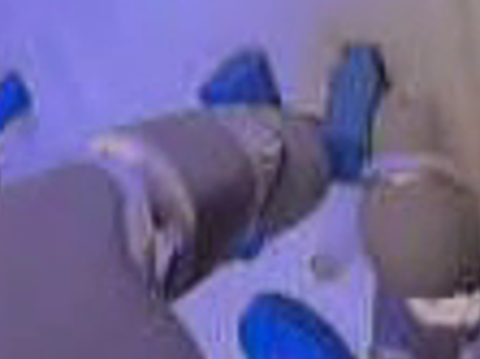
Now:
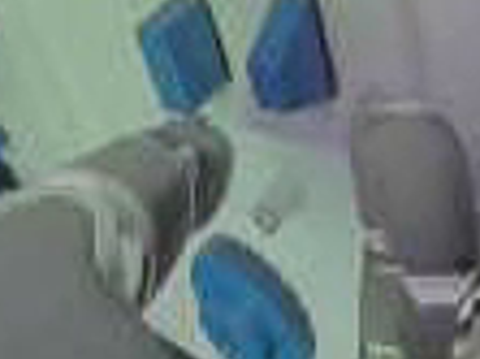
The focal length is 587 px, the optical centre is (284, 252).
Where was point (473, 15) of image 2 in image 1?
out of view
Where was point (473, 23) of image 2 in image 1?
out of view
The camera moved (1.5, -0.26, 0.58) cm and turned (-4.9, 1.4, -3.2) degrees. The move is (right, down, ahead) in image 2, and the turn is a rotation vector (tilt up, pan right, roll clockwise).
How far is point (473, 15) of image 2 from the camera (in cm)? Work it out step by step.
Same point in image 1: out of view, so can't triangulate
Depth ≈ 11.3 cm
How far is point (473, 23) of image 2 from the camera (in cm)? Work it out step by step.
Same point in image 1: out of view, so can't triangulate
Depth ≈ 11.4 cm
